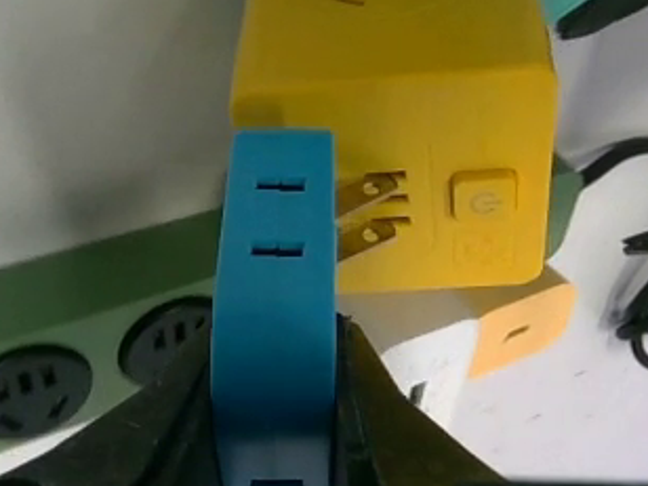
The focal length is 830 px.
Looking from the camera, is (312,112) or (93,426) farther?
(312,112)

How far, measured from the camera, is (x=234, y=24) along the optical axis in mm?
222

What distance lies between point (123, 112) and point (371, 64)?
10.5cm

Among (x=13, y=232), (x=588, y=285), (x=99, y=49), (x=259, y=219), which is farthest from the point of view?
(x=588, y=285)

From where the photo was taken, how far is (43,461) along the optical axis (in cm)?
7.9

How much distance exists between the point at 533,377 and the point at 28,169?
31.3 cm

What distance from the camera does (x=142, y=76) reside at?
0.219 meters

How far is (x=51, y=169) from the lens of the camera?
8.80 inches

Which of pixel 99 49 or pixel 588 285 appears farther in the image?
pixel 588 285

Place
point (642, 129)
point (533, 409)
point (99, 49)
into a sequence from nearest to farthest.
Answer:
point (99, 49)
point (642, 129)
point (533, 409)

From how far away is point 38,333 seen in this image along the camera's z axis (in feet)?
0.727

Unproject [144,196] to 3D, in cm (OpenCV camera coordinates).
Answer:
(-5.4, -1.4, 24.5)

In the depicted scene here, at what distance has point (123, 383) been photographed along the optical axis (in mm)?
247

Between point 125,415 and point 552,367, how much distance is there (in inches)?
15.27

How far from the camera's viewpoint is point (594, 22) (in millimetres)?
270

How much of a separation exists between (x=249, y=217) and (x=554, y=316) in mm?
158

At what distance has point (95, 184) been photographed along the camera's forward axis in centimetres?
23.3

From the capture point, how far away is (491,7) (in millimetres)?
145

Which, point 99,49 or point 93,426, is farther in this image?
point 99,49

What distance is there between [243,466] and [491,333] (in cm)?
16.4

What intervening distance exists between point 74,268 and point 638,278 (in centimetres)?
30.9

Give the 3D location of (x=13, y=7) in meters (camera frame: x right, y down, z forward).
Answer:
(-0.073, -0.055, 0.191)

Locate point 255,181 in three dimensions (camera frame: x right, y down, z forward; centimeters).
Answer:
(-1.0, -0.9, 12.4)
